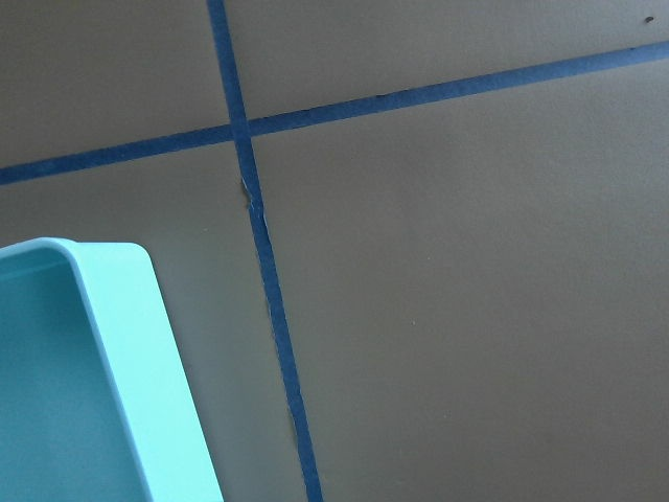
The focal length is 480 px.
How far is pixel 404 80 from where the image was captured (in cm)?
29.8

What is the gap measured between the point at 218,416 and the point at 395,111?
0.225m

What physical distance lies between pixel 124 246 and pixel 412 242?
171mm

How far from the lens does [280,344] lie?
311 millimetres

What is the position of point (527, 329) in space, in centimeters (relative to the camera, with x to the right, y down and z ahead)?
(12.5, 5.2, 31.5)

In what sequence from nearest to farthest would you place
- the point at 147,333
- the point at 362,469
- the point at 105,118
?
the point at 147,333, the point at 105,118, the point at 362,469

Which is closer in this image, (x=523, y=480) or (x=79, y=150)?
(x=79, y=150)

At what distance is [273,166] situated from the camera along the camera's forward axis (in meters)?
0.301

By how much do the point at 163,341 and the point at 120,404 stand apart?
8.0 centimetres

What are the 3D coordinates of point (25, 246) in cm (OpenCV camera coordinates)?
(-12.4, -0.1, 19.3)

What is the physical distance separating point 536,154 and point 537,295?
0.090 meters

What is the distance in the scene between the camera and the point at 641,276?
313 millimetres

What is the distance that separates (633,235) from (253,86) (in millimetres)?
260

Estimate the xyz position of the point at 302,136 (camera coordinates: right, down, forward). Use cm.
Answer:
(-2.1, -7.0, 30.0)

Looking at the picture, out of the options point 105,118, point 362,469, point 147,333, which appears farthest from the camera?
point 362,469

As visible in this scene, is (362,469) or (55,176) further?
(362,469)

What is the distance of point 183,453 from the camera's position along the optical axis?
0.260 metres

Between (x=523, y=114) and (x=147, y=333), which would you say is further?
(x=523, y=114)

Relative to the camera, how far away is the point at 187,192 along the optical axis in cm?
30.1

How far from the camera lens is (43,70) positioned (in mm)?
292

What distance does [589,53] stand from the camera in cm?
30.0

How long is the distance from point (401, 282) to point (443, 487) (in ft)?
0.465

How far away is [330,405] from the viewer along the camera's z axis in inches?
12.43
